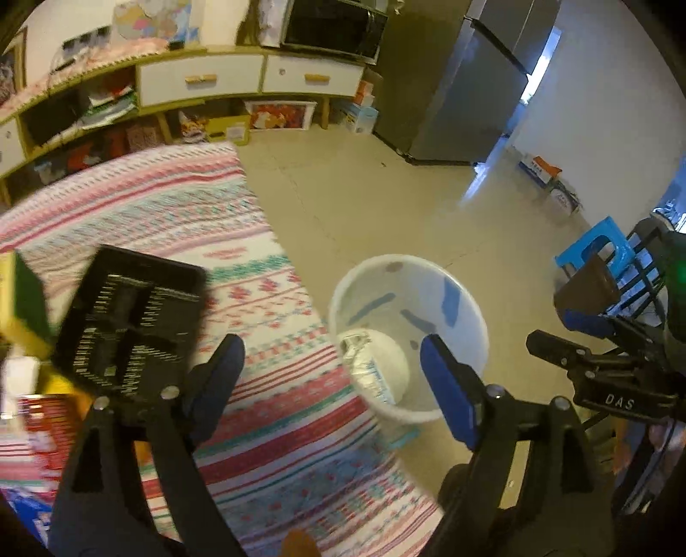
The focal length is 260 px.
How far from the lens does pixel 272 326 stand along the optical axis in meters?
0.203

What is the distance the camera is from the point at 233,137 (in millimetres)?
889

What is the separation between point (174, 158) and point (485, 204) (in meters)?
1.367

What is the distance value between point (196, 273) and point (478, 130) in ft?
5.286

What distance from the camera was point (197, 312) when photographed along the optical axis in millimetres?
161

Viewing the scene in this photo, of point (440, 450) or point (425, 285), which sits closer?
point (425, 285)

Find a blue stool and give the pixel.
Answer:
(600,253)

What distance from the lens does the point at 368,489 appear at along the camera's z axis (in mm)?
137

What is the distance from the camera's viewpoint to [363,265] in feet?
0.919

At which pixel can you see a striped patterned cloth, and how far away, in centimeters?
[257,274], 22.9 centimeters

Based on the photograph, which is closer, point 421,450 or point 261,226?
point 261,226

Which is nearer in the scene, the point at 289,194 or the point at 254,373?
the point at 254,373

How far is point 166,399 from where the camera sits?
65 millimetres

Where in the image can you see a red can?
[39, 424]

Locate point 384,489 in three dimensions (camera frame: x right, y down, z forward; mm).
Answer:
(38, 159, 138)

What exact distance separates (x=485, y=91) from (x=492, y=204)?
0.621 meters

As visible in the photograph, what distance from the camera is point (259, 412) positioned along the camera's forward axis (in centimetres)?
15.5

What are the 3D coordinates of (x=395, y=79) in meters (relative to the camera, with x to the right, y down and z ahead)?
(0.313, -0.933, 1.017)

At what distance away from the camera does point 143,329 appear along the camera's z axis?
0.159m

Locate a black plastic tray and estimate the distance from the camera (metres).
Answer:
[129, 326], 0.141 metres

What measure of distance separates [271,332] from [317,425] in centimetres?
8.0
